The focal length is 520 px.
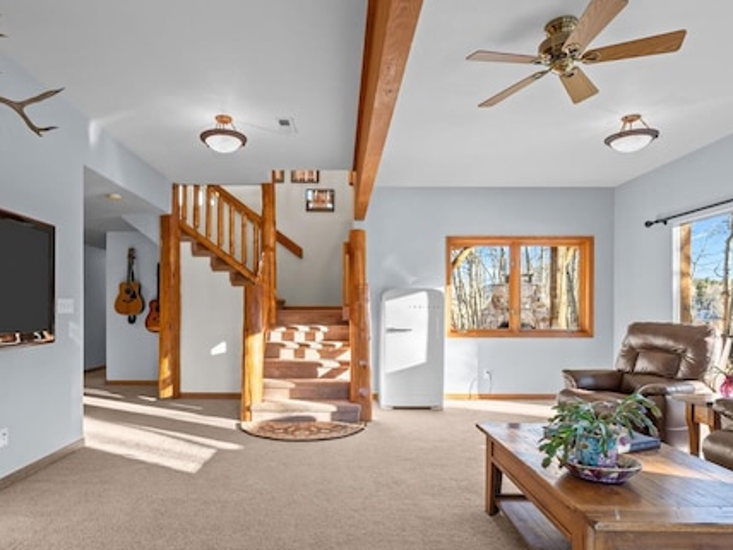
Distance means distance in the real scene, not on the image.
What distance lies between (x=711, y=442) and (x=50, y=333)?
407 cm

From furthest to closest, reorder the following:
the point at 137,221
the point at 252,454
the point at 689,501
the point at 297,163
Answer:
the point at 137,221 > the point at 297,163 > the point at 252,454 > the point at 689,501

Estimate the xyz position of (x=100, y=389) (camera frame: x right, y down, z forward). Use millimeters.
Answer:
(-3648, 1574, 6866)

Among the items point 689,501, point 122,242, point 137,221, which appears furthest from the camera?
point 122,242

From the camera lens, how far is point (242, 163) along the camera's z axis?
5.40m

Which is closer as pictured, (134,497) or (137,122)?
(134,497)

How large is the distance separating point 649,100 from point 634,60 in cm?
77

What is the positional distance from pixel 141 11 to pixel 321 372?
382 centimetres

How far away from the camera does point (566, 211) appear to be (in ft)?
22.0

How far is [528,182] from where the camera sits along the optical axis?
21.0ft

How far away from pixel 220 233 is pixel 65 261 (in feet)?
10.0

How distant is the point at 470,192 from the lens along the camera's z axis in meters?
6.64

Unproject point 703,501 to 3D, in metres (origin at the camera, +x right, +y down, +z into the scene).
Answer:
(1.13, 0.77, 1.78)

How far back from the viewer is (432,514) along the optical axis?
9.00 feet

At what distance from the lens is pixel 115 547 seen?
2.28 meters

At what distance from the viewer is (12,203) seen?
316cm

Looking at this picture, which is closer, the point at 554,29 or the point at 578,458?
the point at 578,458

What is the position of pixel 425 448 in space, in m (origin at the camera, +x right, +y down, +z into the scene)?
(0.46, 1.39, 4.13)

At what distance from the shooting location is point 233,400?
6.31m

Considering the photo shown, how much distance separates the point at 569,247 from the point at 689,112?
2.74m

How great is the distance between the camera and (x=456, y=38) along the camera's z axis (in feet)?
9.94

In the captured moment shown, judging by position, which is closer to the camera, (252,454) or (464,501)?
(464,501)

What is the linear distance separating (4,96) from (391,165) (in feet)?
11.3
